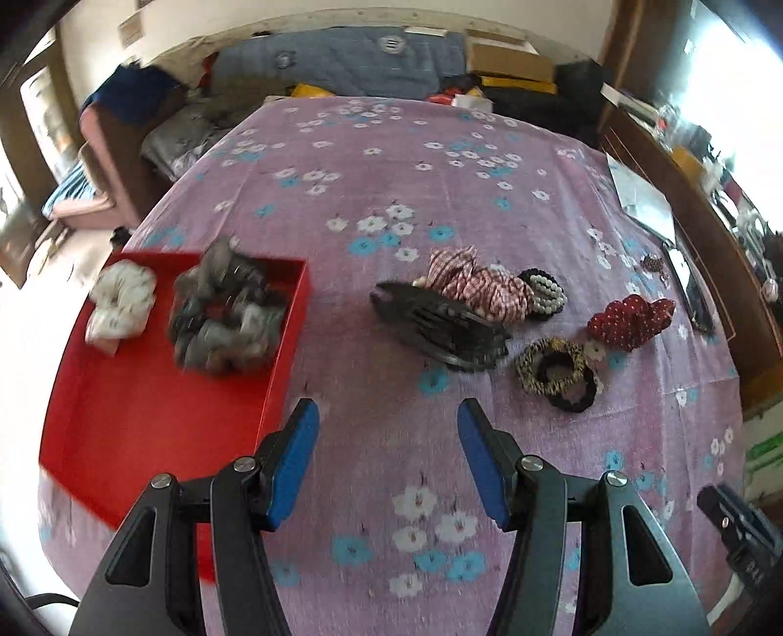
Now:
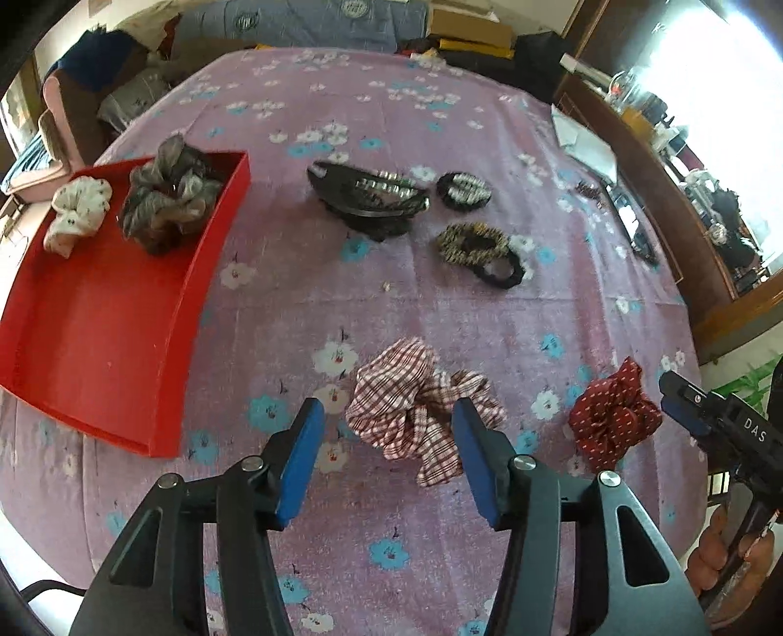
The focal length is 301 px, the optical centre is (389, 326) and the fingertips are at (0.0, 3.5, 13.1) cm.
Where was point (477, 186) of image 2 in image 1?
[555, 291]
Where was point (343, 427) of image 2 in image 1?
[419, 561]
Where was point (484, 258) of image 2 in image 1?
[563, 388]
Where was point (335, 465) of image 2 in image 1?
[410, 590]
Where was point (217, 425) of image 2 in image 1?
[299, 558]
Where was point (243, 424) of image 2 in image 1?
[326, 560]
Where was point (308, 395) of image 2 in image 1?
[388, 535]
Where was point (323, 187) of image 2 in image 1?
[393, 314]
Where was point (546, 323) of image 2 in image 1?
[611, 439]
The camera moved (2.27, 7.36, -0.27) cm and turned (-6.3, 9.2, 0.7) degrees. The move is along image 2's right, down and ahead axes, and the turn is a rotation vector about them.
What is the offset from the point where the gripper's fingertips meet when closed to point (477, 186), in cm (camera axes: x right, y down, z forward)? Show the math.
Match in image 1: (555, 291)
Lens distortion: too large to triangulate
Depth by eye ≈ 26.0 cm
Right of the camera ≈ 8.5 cm
Down from the camera ≈ -13.5 cm
Offset = (right, down, depth) − fingertips = (8.5, -13.5, 26.0) − (0.0, 3.5, 13.1) = (8.5, -17.0, 12.9) cm
Between the fingers? no
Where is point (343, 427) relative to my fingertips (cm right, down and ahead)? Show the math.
Match in image 1: (419, 561)
Lens distortion: too large to triangulate
Depth by eye ≈ 16.8 cm
Right of the camera ≈ -2.7 cm
Down from the camera ≈ 5.9 cm
Offset = (right, down, depth) − fingertips = (-2.7, 5.9, 16.8) − (0.0, 3.5, 13.1) = (-2.7, 2.4, 3.7) cm
Between the fingers? no
